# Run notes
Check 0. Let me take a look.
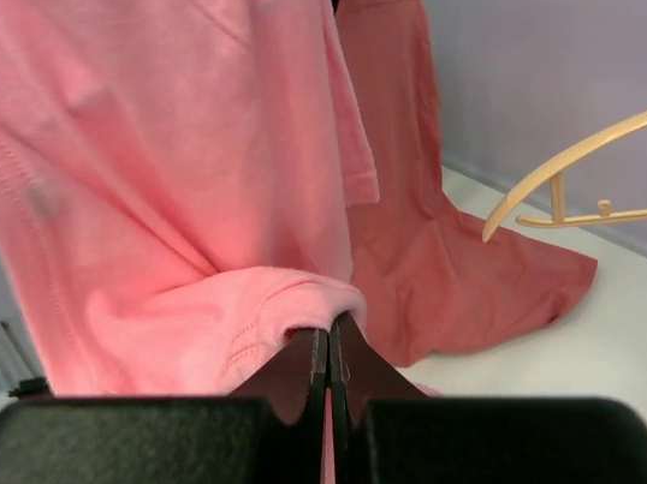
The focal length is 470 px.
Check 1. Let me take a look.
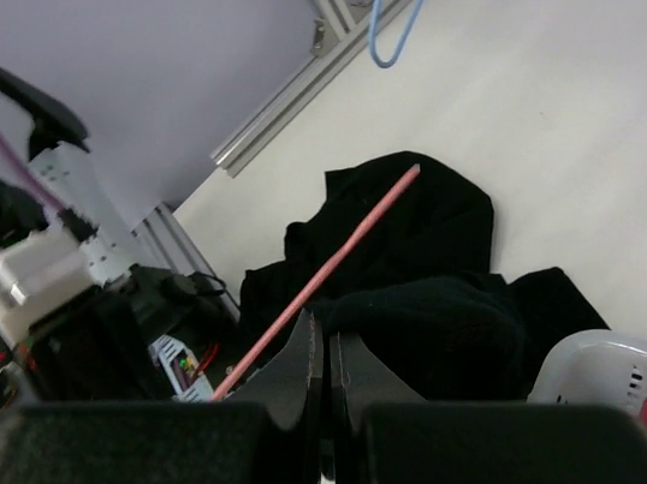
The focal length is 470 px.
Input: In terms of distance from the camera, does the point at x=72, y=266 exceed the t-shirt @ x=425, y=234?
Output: no
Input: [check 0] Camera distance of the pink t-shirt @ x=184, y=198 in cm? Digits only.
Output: 20.3
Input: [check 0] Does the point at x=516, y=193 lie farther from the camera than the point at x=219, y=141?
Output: yes
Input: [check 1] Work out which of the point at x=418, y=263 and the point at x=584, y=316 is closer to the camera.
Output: point at x=584, y=316
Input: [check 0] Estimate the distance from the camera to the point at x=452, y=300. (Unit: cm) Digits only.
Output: 65.3
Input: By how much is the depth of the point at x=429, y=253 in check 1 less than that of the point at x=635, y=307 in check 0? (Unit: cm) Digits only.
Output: 16.3
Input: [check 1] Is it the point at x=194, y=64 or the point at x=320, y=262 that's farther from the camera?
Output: point at x=194, y=64
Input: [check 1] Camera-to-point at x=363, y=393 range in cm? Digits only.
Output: 7.8
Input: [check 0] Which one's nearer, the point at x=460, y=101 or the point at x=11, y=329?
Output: point at x=11, y=329
